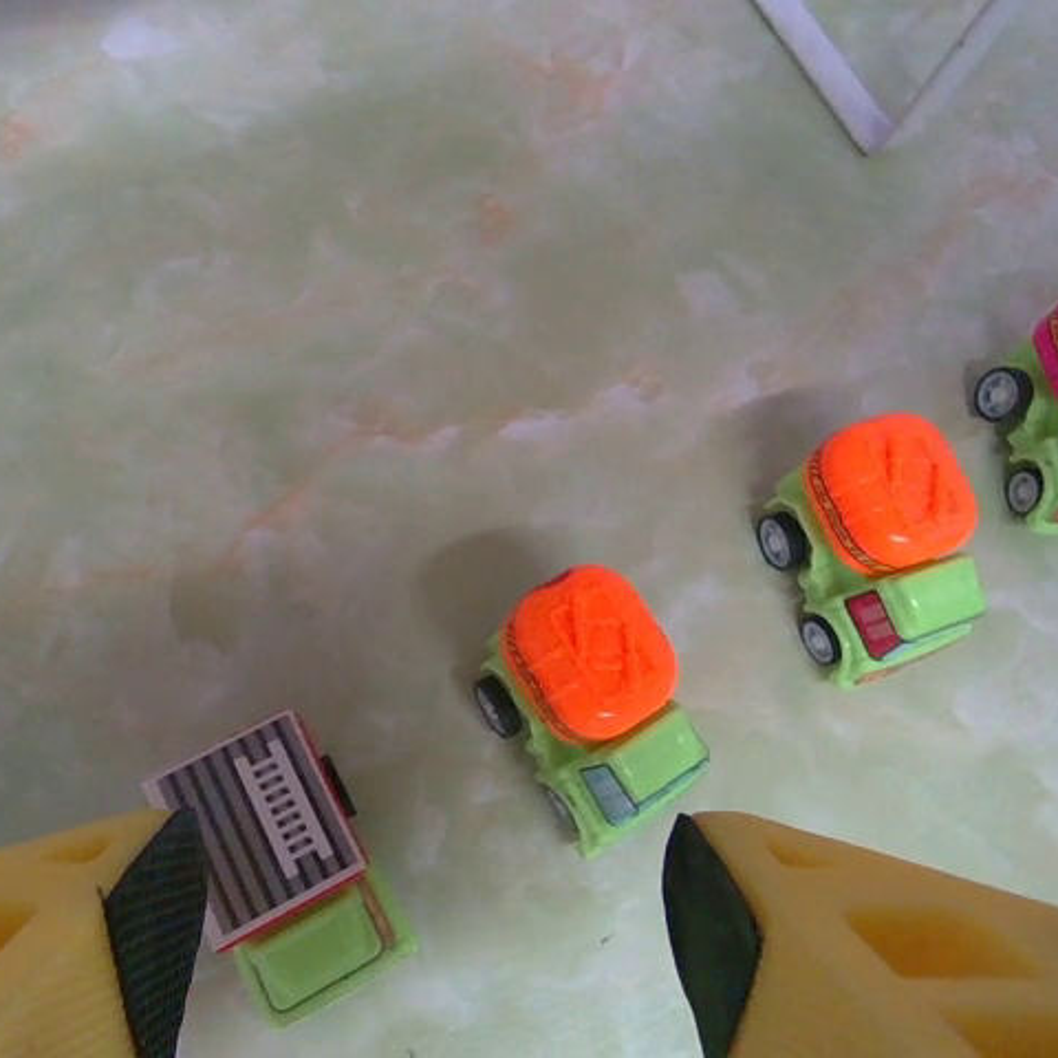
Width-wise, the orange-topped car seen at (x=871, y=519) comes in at 3.6 centimetres.
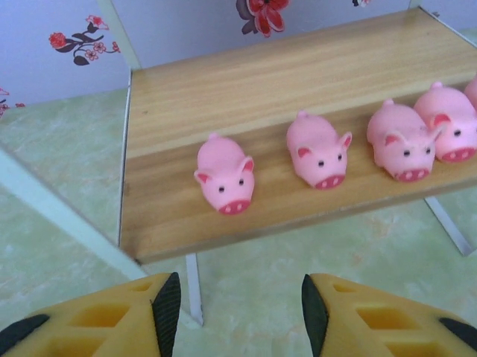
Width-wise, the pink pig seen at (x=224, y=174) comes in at 4.2 centimetres.
